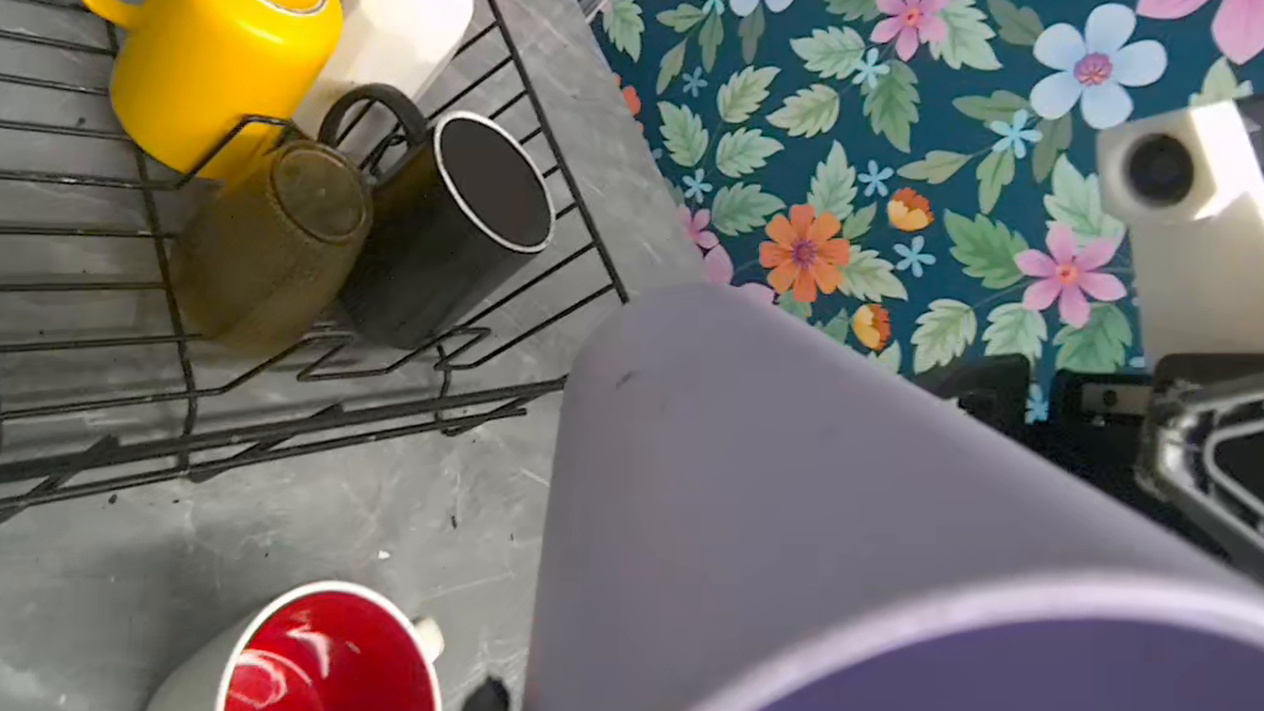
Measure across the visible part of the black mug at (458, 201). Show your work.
True size ≈ 11.1 cm
Opposite edges: (432, 338), (475, 114)
Size in the image = √((475 - 432)² + (338 - 114)²) = 228 px
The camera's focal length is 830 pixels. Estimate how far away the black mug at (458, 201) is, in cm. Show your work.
Distance = focal length × true size / size in the image = 830 × 11.1 / 228 = 40.4 cm
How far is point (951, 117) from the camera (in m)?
0.71
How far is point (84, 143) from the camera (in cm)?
41.1
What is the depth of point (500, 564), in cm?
45.9
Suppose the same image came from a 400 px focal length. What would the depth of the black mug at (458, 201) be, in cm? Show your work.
Distance = focal length × true size / size in the image = 400 × 11.1 / 228 = 19.5 cm
